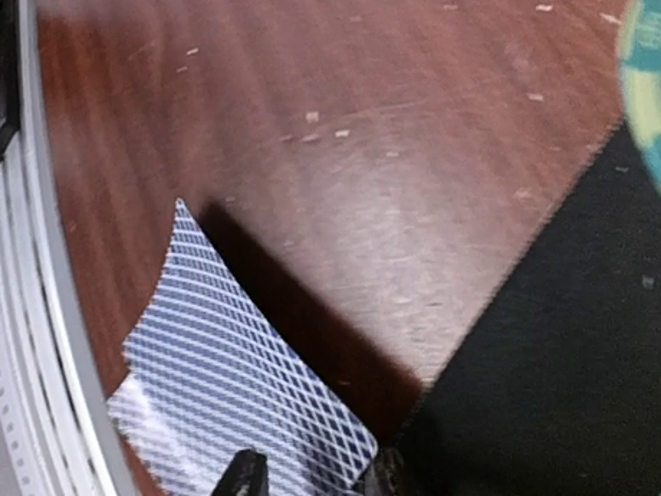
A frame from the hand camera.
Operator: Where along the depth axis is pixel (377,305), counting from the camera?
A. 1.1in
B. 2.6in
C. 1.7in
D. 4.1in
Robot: D
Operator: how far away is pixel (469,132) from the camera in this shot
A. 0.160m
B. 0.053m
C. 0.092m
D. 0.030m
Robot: C
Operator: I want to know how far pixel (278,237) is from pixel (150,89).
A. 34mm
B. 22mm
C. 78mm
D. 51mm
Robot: C
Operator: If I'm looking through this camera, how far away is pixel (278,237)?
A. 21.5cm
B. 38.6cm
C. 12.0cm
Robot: C
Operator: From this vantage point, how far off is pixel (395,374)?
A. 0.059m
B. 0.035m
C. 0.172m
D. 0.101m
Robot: D
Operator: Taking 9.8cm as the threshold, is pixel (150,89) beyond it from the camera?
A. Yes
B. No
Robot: A
